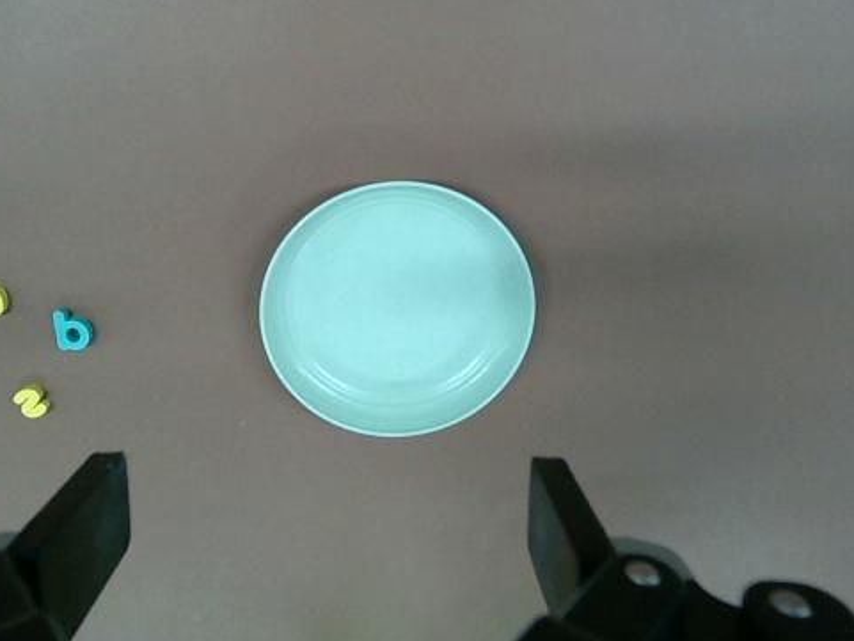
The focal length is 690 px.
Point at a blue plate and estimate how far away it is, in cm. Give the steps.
Location: (398, 309)
Endpoints: (275, 370), (519, 248)
Apparent size = √((519 - 275)² + (370 - 248)²) = 273 px
True size ≈ 19.9 cm
Distance = focal length · true size / apparent size = 690 · 19.9 / 273 = 50.3 cm
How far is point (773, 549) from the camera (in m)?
0.60
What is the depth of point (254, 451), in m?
0.55
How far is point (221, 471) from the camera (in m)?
0.56
